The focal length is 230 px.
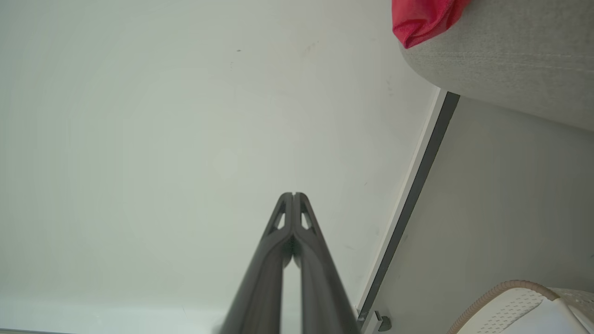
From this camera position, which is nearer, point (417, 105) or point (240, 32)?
point (240, 32)

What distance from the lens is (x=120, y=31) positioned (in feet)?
1.523

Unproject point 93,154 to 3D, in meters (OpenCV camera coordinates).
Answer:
(-0.534, -0.035, 0.576)

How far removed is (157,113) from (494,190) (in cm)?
79.2

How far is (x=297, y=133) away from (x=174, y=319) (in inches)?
36.61

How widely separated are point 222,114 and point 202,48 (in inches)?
5.97

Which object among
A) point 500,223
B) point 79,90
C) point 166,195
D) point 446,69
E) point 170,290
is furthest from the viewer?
point 170,290

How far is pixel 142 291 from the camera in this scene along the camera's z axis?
2.679 feet

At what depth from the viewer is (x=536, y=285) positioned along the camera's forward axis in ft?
0.886

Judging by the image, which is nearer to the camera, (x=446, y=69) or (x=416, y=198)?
(x=446, y=69)

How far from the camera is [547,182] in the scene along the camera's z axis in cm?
36.5

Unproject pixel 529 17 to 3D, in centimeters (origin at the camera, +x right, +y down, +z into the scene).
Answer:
(15.4, -10.0, 13.6)

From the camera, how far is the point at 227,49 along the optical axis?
0.502 m

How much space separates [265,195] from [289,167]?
0.391ft

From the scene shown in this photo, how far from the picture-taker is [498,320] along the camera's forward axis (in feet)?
1.127

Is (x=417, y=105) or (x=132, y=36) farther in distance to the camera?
(x=417, y=105)

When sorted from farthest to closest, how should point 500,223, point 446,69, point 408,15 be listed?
point 500,223, point 446,69, point 408,15

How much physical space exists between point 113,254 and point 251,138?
62.7 cm

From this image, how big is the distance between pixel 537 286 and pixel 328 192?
47.5 cm

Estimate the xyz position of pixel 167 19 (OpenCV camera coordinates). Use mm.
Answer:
(-274, -316, 465)

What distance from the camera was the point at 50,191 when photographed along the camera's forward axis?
0.607 m

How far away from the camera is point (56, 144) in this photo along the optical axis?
55.4 cm

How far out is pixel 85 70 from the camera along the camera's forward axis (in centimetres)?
49.0
